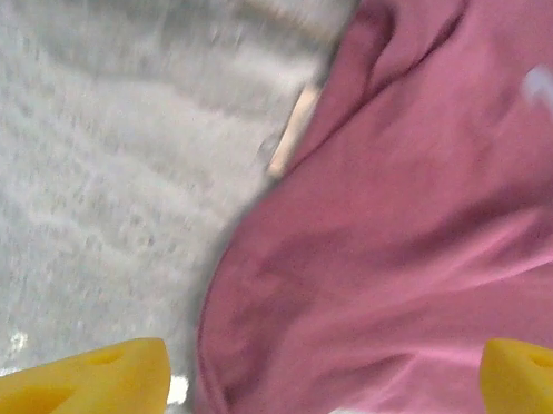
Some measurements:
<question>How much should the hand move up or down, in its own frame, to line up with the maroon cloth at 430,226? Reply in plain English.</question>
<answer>The gripper's vertical error to the maroon cloth at 430,226, expressed in its own frame, is 0.031 m down.</answer>
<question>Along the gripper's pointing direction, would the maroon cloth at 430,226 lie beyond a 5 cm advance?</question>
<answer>yes</answer>
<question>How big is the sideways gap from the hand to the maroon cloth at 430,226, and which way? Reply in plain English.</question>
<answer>The sideways correction needed to align the end effector with the maroon cloth at 430,226 is 0.051 m right.</answer>
